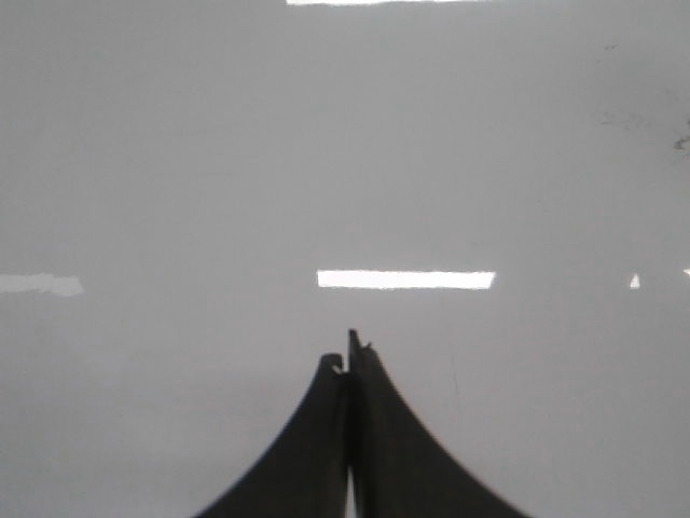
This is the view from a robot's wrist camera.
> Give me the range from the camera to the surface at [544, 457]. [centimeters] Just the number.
34.9
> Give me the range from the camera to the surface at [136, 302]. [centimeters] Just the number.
37.6
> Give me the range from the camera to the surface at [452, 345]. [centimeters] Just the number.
36.3
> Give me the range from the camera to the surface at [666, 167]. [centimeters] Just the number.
38.1
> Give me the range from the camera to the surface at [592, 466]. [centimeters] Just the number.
34.7
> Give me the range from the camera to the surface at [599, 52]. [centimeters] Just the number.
39.9
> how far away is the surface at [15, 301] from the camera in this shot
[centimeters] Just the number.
38.2
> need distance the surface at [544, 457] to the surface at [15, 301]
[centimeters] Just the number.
37.9
